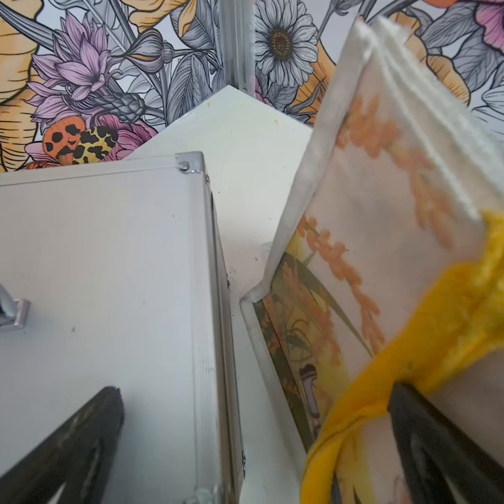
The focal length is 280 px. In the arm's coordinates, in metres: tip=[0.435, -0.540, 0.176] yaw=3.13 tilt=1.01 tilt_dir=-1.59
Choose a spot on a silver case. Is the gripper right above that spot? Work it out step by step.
Silver case: at (61, 261)
Going straight down, the gripper lands at: (257, 417)
Error right in the picture ≈ -0.094 m
Error up in the picture ≈ 0.056 m
Picture right, in the arm's axes = (cos(yaw), sin(yaw)) = (cos(3.13), sin(3.13)) = (-1.000, 0.012)
Picture up, in the arm's axes = (-sin(yaw), cos(yaw)) = (-0.012, -1.000)
Move = error right × picture right + error up × picture up = -0.094 × (-1.000, 0.012) + 0.056 × (-0.012, -1.000) = (0.093, -0.057) m
Goal = tip + move = (0.435, -0.540) + (0.093, -0.057) = (0.528, -0.597) m
Distance to move = √(0.093² + (-0.057)²) = 0.109 m
Lined up (within 0.02 m)? 0.109 ≥ 0.02, so no
